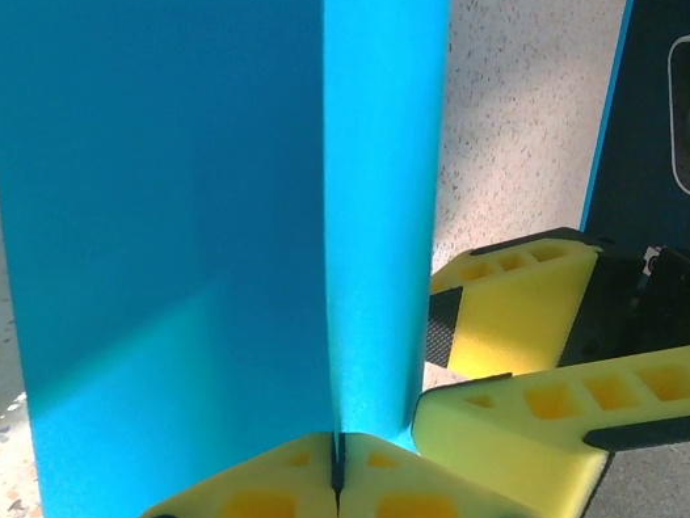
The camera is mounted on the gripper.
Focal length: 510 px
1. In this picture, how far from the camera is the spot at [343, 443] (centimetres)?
8.3
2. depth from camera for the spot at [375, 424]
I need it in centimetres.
10.6
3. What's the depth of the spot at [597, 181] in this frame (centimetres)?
57.7
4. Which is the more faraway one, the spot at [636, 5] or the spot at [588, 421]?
spot at [636, 5]
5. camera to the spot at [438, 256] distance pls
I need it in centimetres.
23.3
